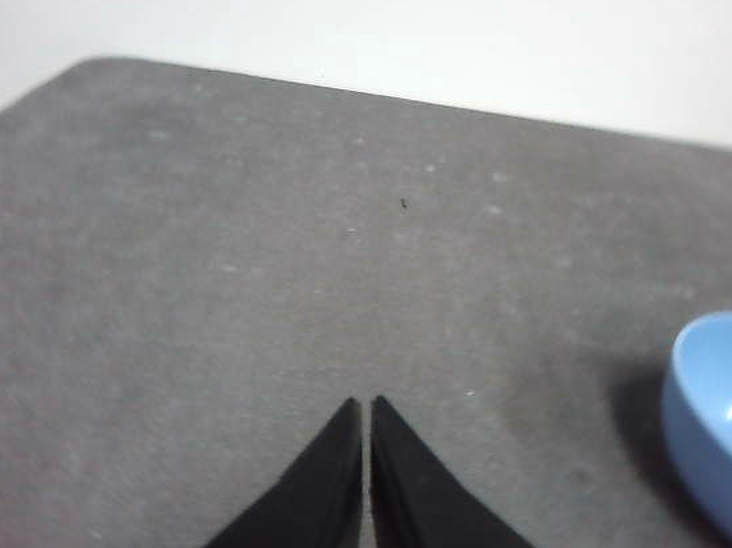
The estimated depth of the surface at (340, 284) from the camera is 0.367 m.
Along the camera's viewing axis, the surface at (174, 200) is 0.419 m out.
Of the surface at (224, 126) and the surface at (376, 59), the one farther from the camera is the surface at (376, 59).
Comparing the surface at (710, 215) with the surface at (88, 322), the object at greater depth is the surface at (710, 215).
